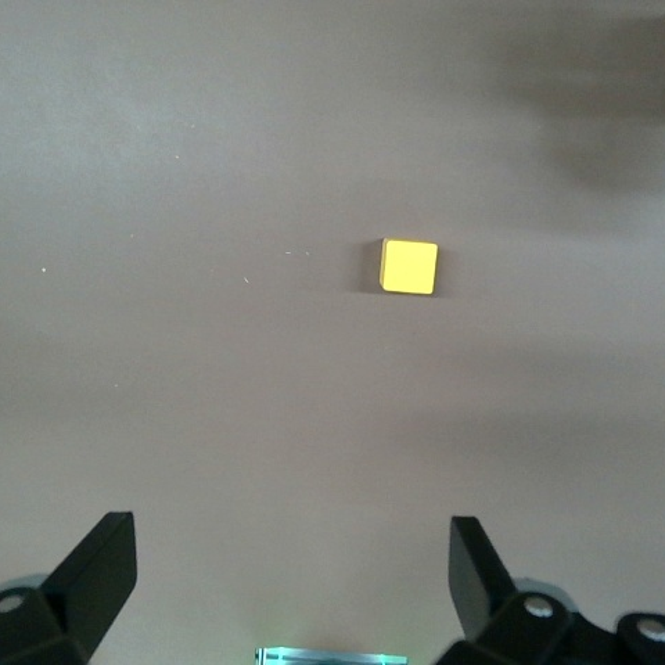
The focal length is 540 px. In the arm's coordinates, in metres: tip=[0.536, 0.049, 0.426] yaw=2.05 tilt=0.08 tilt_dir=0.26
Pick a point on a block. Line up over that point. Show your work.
Block: pixel (408, 259)
Going straight down, the gripper lands at: (326, 311)
Error right in the picture ≈ 0.082 m
Error up in the picture ≈ 0.059 m
Picture right, in the arm's axes = (cos(yaw), sin(yaw)) = (cos(2.05), sin(2.05)) = (-0.461, 0.887)
Picture up, in the arm's axes = (-sin(yaw), cos(yaw)) = (-0.887, -0.461)
Move = error right × picture right + error up × picture up = 0.082 × (-0.461, 0.887) + 0.059 × (-0.887, -0.461) = (-0.090, 0.046) m
Goal = tip + move = (0.536, 0.049) + (-0.090, 0.046) = (0.446, 0.095) m
Length of the move = √((-0.090)² + 0.046²) = 0.101 m
Lined up already (within 0.02 m)? 0.101 ≥ 0.02, so no
